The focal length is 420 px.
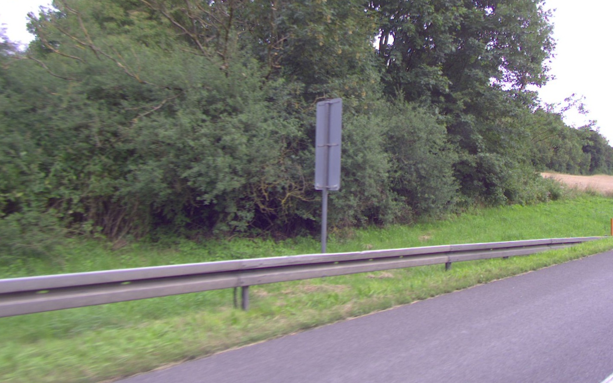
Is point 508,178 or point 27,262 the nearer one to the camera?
point 27,262

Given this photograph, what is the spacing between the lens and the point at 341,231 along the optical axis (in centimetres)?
1143

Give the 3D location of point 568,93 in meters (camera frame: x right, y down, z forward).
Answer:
(16.93, -6.07, 26.25)

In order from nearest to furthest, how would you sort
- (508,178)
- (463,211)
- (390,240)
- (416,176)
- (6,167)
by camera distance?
(6,167)
(390,240)
(416,176)
(463,211)
(508,178)

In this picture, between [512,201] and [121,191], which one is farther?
[512,201]

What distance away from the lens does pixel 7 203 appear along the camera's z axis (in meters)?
8.33

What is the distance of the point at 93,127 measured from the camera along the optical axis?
8.59 m

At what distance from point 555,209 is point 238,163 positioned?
1489 cm

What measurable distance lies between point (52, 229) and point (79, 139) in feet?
5.61

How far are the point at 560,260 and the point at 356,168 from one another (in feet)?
15.0

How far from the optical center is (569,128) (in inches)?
1026

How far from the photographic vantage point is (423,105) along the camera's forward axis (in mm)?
14904

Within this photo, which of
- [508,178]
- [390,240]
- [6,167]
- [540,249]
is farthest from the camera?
[508,178]

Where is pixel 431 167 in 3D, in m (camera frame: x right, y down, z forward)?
(3.86, -0.71, 12.84)

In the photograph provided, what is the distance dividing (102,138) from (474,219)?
1125cm

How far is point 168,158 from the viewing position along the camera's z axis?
8587 millimetres

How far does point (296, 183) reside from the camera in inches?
362

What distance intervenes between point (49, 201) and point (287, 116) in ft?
17.5

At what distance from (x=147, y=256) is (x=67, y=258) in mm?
1234

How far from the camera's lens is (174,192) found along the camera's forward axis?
8.87 meters

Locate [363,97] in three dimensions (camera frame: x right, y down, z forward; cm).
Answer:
(169, -264, 1234)

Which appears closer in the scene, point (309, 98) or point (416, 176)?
point (309, 98)

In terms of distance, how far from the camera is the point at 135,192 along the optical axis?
8.46m
